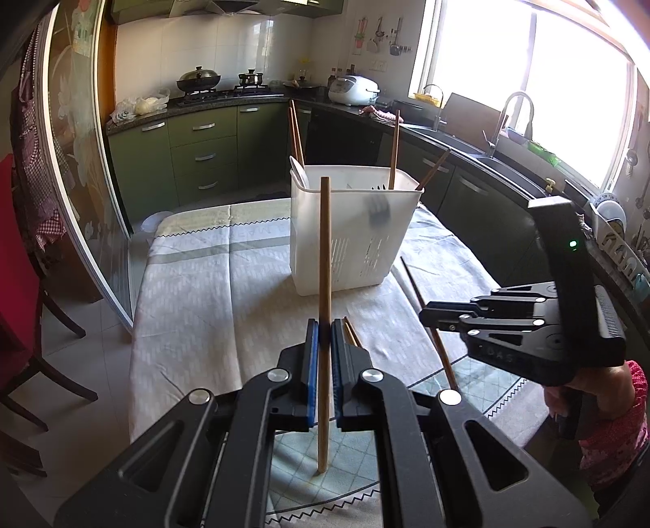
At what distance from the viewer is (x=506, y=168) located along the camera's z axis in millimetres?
923

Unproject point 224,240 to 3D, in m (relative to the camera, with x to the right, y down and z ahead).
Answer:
(-0.165, -0.042, 0.394)

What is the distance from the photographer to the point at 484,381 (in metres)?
0.254

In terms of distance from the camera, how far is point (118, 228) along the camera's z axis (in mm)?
1098

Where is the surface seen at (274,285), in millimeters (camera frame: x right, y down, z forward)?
(-66, 26, 338)

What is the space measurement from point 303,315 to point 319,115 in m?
1.403

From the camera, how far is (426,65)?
1182mm

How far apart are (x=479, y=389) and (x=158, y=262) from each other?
19.71 inches

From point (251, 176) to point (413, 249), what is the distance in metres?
1.626

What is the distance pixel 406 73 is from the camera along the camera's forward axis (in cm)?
125.4

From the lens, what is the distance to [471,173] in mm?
765

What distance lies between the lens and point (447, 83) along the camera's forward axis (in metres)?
1.159

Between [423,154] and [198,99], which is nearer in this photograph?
[423,154]

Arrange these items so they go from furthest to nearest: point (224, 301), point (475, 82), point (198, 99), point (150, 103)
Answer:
1. point (198, 99)
2. point (150, 103)
3. point (475, 82)
4. point (224, 301)

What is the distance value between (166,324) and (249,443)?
11.11 inches

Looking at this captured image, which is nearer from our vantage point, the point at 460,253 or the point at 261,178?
the point at 460,253

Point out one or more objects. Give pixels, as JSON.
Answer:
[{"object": "chopstick", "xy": [323, 260]}]

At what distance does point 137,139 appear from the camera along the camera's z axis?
1.040 metres
